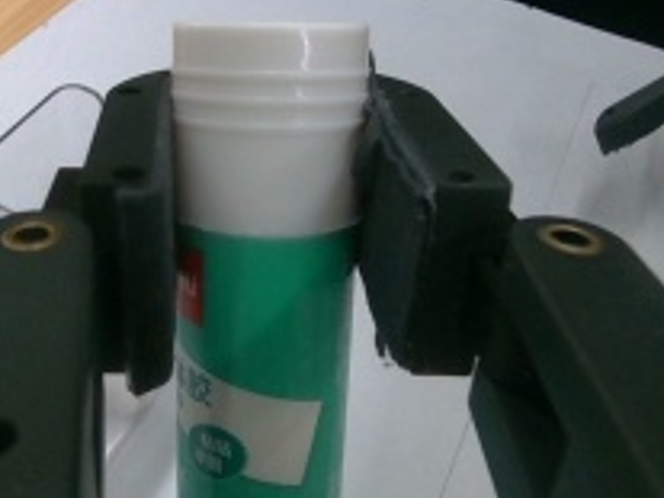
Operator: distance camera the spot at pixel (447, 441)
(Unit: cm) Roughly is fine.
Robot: 28 cm
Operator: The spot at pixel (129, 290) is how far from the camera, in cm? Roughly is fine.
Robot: 8 cm
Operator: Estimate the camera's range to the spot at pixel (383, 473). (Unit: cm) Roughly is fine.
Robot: 27 cm
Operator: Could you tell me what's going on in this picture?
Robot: A dark robotic gripper holds a green and white glue stick upright above a pale surface.
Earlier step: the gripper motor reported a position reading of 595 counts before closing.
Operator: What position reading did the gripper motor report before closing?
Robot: 595 counts
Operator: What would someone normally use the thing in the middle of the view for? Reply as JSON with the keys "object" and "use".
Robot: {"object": "glue stick", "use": "sticking paper and other light materials together"}
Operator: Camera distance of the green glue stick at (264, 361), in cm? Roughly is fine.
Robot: 10 cm
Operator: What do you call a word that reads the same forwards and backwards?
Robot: It is called a palindrome.
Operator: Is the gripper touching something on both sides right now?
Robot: Yes, its two dark jaws are closed around a cylindrical object.
